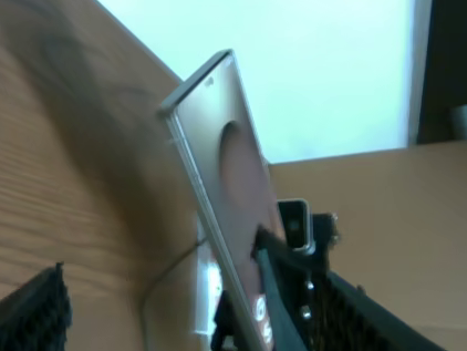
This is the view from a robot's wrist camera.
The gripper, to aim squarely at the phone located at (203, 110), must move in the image up.
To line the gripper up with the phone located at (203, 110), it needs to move 2 mm right.
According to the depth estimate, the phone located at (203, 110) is 155 mm from the camera.
